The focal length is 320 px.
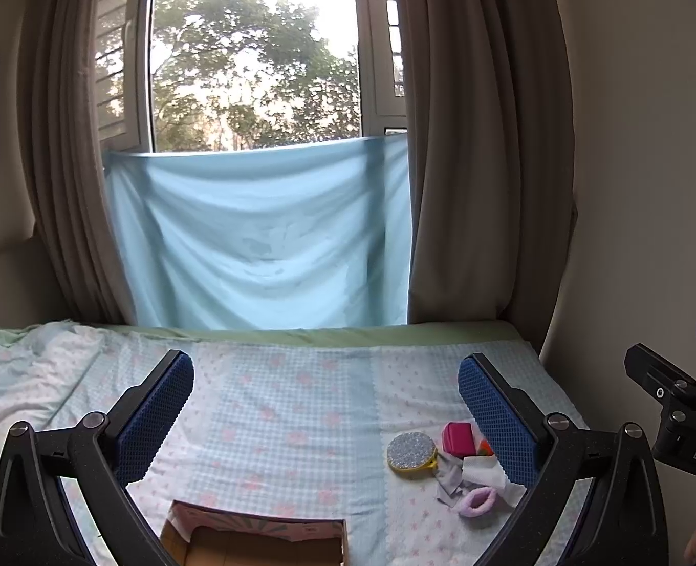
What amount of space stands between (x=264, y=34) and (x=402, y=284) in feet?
3.638

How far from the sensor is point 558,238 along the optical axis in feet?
2.875

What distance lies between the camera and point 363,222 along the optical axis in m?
1.130

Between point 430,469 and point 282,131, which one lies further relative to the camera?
point 282,131

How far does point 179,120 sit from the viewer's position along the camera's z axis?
0.982 meters

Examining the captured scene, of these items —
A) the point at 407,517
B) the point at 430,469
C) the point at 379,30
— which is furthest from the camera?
the point at 379,30

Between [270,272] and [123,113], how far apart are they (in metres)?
0.945

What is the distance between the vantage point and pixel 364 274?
1219 millimetres

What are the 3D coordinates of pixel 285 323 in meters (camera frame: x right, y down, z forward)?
(-0.257, 0.169, 1.290)

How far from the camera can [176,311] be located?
4.167 ft

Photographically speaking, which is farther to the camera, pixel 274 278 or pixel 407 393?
pixel 274 278

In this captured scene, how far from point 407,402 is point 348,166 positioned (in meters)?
0.781

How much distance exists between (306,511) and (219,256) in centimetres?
96.0

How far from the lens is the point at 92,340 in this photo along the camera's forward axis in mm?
853

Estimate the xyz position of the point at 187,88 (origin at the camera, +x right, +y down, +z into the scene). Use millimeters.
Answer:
(-614, -748, 935)

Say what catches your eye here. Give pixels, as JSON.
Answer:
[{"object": "cardboard box", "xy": [259, 560]}]

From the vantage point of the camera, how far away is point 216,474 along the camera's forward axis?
56.0 centimetres

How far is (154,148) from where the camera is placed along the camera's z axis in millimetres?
1016
